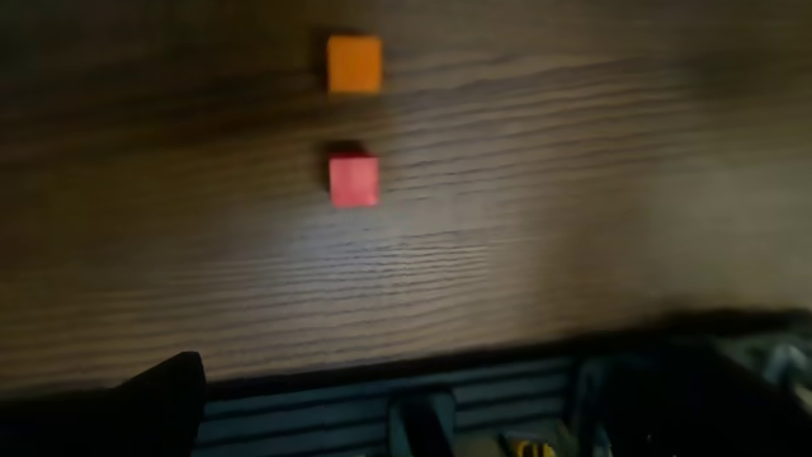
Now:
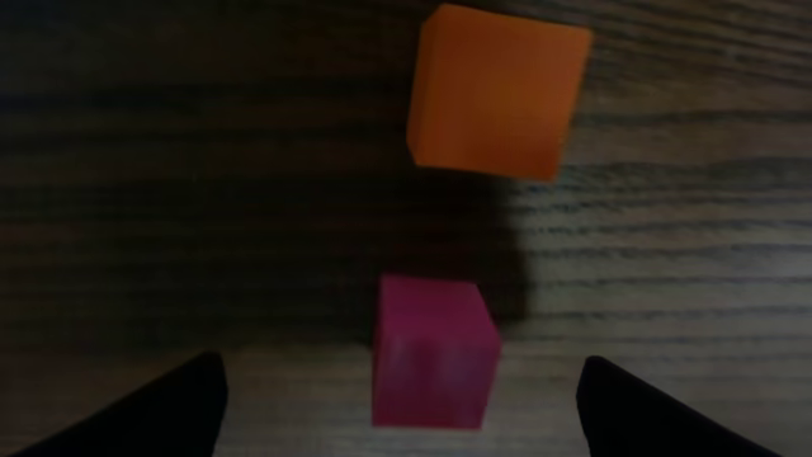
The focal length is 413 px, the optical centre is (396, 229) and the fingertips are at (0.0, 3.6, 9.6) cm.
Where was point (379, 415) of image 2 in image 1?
[335, 202]
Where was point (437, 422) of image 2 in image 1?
[359, 202]
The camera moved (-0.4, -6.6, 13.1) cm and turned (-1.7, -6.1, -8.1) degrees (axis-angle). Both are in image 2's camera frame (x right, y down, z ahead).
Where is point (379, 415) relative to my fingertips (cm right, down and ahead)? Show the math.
In image 1: (335, 202)
Lens distortion: small
Without the rotation = (335, 202) rotated by (1.7, 6.1, 8.1) degrees = (384, 185)
Shift in y = 185 - 415 = -230 px
Pixels from centre = 185 - 229 = -44 px
Depth = (focal length * move down - pixels from centre * move ahead) / shift = (413 * (-6.6) - (-44) * 13.1) / (-230) = (-2725.8 - (-576.4)) / (-230) = -2149.4 / (-230) = 9.3 cm
Right of the camera = (x - centre x) * depth / focal length = (379 - 396) * 9.3 / 413 = -0.4 cm
Down from the camera = (y - centre y) * depth / focal length = (415 - 229) * 9.3 / 413 = 4.2 cm
From the fingertips = (right, down, depth) - fingertips = (-0.4, 4.2, 9.3) - (0.0, 3.6, 9.6) = (-0.4, 0.6, -0.3) cm
Would the fingertips close on that exact spot? yes
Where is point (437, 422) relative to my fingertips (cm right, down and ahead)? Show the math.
In image 1: (359, 202)
Lens distortion: small
Without the rotation = (359, 202) rotated by (1.7, 6.1, 8.1) degrees = (408, 188)
Shift in y = 188 - 422 = -234 px
Pixels from centre = 188 - 229 = -41 px
Depth = (focal length * move down - pixels from centre * move ahead) / shift = (413 * (-6.6) - (-41) * 13.1) / (-234) = (-2725.8 - (-537.1)) / (-234) = -2188.7 / (-234) = 9.4 cm
Right of the camera = (x - centre x) * depth / focal length = (437 - 396) * 9.4 / 413 = 0.9 cm
Down from the camera = (y - centre y) * depth / focal length = (422 - 229) * 9.4 / 413 = 4.4 cm
From the fingertips = (right, down, depth) - fingertips = (0.9, 4.4, 9.4) - (0.0, 3.6, 9.6) = (0.9, 0.8, -0.2) cm
Would the fingertips close on that exact spot? yes
